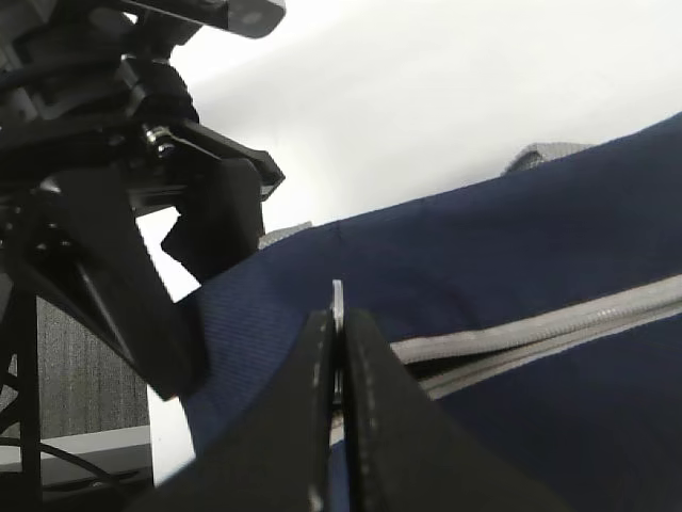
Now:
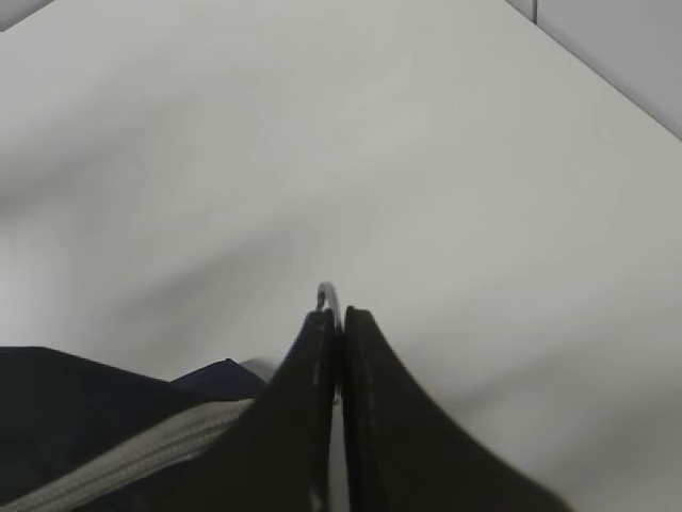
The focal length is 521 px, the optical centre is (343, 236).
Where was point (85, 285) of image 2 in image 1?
[350, 184]
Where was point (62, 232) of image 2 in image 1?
[322, 137]
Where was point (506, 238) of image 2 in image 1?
out of view
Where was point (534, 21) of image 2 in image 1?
out of view
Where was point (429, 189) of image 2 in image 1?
out of view
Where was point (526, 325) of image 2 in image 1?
out of view
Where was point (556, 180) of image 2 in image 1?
out of view
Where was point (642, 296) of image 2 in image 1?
out of view
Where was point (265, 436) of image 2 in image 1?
on the gripper
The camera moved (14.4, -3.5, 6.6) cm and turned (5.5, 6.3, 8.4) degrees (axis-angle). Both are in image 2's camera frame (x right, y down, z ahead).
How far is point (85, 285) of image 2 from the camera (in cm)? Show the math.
Same point in image 1: (350, 184)
Lens distortion: small
Without the rotation = (350, 184) rotated by (-5.5, -6.3, -8.4) degrees = (289, 238)
Shift in x = 289 - 85 = 204 px
Pixels from centre = 289 - 343 = -54 px
Depth = (focal length * move right - pixels from centre * move ahead) / shift = (521 * 14.4 - (-54) * 6.6) / 204 = (7502.4 - (-356.4)) / 204 = 7858.8 / 204 = 38.5 cm
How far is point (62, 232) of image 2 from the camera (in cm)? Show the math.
Same point in image 1: (322, 137)
Lens distortion: small
Without the rotation = (322, 137) rotated by (-5.5, -6.3, -8.4) degrees = (254, 195)
Shift in x = 254 - 62 = 192 px
Pixels from centre = 254 - 343 = -89 px
Depth = (focal length * move right - pixels from centre * move ahead) / shift = (521 * 14.4 - (-89) * 6.6) / 192 = (7502.4 - (-587.4)) / 192 = 8089.8 / 192 = 42.1 cm
